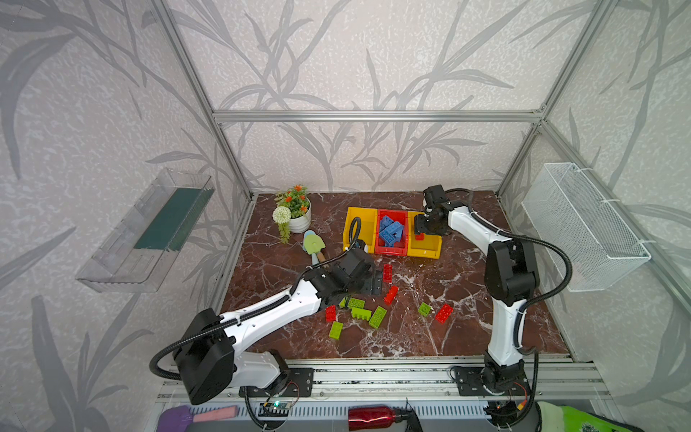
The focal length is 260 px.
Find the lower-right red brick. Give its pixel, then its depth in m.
(444, 313), 0.860 m
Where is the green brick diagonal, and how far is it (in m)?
(378, 317), 0.852 m
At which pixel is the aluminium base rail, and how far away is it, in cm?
(345, 378), 76.6 cm
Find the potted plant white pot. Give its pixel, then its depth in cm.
(292, 212), 98.5 cm
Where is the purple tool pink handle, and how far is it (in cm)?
(234, 409), 69.6 cm
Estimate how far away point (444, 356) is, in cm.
80.1
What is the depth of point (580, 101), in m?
0.826
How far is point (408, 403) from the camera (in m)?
0.694
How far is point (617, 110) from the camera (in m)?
0.711
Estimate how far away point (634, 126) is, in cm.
66.7
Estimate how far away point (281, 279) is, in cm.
96.0
